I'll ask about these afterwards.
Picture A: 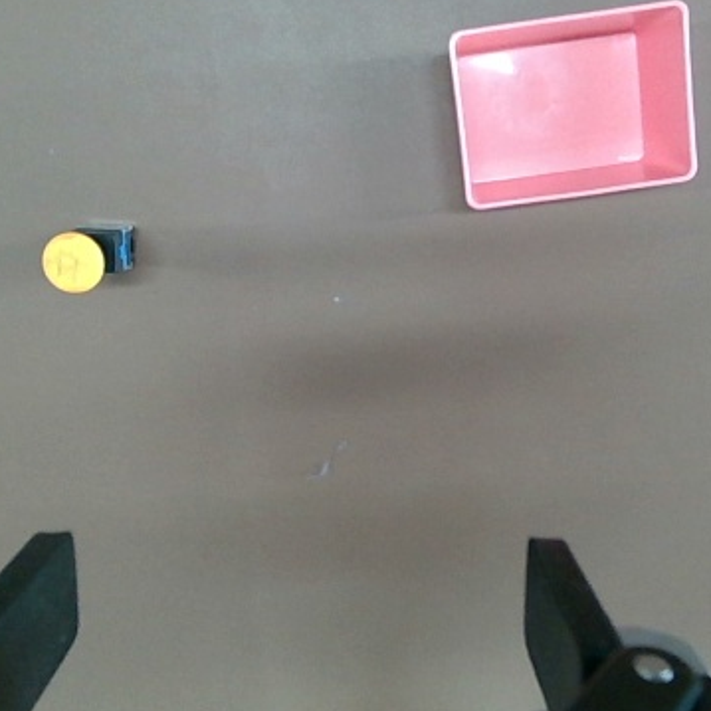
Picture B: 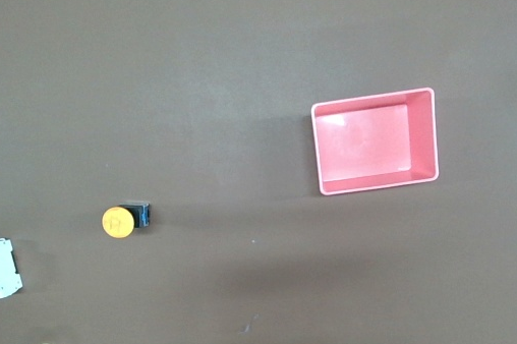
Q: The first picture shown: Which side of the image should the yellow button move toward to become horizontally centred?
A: Right
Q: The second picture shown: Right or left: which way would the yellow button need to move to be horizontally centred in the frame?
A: Right
